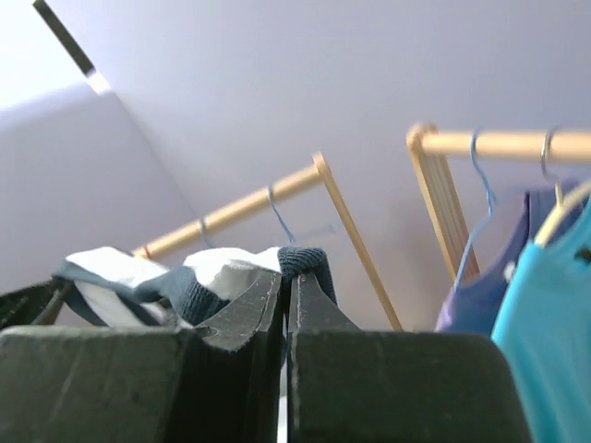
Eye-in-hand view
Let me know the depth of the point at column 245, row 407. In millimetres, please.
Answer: 59 millimetres
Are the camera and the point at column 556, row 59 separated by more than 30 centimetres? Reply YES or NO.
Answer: YES
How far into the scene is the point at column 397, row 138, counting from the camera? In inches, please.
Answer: 27.0 inches
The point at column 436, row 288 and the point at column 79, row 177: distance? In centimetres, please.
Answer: 108.1 centimetres
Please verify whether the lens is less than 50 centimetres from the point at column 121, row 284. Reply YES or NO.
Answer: YES
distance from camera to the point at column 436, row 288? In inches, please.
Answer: 32.1 inches
